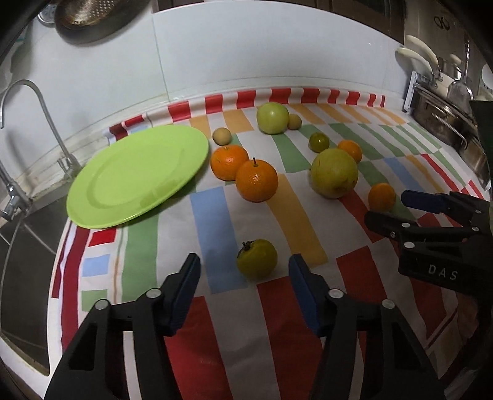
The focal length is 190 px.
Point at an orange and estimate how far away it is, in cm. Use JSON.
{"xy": [226, 158], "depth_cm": 18.5}
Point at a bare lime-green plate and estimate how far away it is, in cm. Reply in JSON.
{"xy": [148, 166], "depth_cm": 22.9}
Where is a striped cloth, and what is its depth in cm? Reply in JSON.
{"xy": [245, 343], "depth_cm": 10.3}
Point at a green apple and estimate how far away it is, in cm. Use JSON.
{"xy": [334, 170], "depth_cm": 15.1}
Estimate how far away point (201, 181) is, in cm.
20.6
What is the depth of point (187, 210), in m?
0.18
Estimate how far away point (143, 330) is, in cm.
5.0
